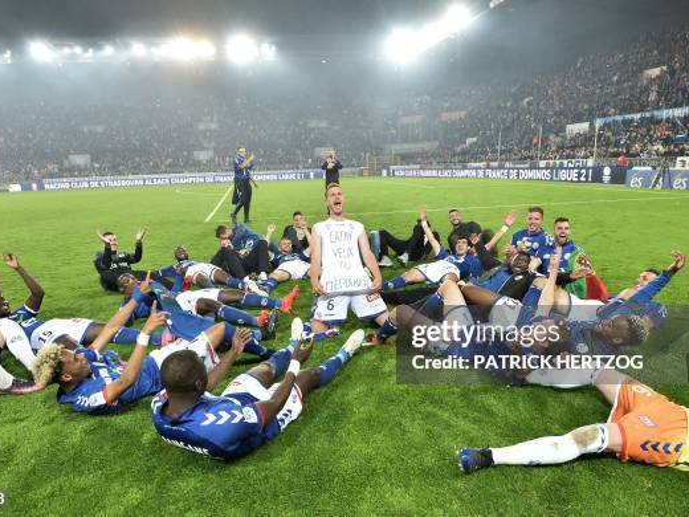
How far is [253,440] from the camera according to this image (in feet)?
11.0

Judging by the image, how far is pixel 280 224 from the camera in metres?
15.2

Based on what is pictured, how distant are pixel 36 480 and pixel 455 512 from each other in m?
3.00

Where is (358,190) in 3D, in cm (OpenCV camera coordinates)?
(88, -448, 2897)

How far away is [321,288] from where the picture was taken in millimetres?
5410

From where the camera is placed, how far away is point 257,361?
194 inches

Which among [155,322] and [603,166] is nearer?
[155,322]

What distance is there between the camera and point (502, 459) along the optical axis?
10.4 ft

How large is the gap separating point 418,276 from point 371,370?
286 cm

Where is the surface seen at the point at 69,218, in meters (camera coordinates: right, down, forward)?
(-12.07, -1.77, 18.76)

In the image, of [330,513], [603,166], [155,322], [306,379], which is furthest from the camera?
[603,166]

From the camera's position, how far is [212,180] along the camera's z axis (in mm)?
46393

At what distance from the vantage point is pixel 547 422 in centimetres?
378

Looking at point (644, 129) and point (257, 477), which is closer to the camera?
point (257, 477)

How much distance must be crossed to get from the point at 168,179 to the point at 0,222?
28.4m

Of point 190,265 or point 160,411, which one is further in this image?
point 190,265

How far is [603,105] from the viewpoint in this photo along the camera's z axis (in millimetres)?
37468

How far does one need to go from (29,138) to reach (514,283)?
215ft

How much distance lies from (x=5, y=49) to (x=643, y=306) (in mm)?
74737

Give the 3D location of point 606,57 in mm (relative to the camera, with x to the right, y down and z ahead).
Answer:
(24091, -18539, 41922)

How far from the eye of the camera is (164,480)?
3.14 metres

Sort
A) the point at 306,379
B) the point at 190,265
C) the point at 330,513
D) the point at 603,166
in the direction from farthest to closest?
the point at 603,166 > the point at 190,265 > the point at 306,379 > the point at 330,513

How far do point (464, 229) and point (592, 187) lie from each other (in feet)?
68.5
